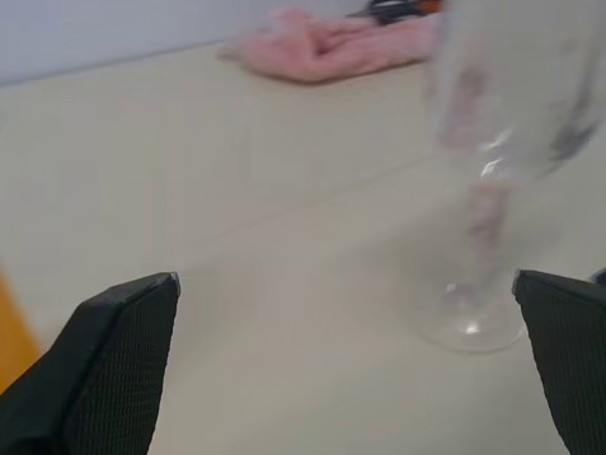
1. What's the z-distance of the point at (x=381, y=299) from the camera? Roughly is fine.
0.27 m
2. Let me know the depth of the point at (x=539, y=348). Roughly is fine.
0.09 m
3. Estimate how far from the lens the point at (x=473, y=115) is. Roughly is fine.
0.19 m
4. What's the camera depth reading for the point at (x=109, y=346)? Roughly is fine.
0.07 m
